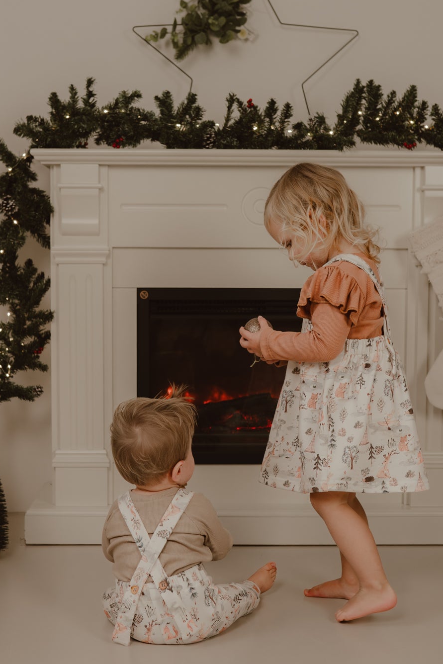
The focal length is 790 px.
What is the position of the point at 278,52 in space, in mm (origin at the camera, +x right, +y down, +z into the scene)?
(220, -1074, 2968)

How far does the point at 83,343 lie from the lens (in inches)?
108

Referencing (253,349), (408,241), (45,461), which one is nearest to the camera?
(253,349)

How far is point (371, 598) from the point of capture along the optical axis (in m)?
2.12

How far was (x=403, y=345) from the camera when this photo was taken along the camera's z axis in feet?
8.96

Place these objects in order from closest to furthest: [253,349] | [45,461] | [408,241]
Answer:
1. [253,349]
2. [408,241]
3. [45,461]

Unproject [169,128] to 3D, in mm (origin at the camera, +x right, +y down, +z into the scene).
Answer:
(-174, -683, 2620)

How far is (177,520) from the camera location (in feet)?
6.64

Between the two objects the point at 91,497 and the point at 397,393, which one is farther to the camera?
the point at 91,497

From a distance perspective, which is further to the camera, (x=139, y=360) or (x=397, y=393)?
(x=139, y=360)

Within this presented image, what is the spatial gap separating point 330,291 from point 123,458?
675 millimetres

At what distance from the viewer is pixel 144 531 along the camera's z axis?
202 cm

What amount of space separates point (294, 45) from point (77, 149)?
0.97 metres

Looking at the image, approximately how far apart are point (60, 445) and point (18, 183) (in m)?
0.92

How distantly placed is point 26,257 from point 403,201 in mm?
1443

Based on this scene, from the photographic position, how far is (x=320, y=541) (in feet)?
9.06

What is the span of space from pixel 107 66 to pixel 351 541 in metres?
1.95

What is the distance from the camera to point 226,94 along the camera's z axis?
2.97m

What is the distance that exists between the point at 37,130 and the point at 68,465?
1.15m

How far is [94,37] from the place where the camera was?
2.96 m

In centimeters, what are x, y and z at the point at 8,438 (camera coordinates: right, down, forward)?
(-84, 42, 317)

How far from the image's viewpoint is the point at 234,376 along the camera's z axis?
9.25ft

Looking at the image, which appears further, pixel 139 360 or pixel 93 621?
pixel 139 360
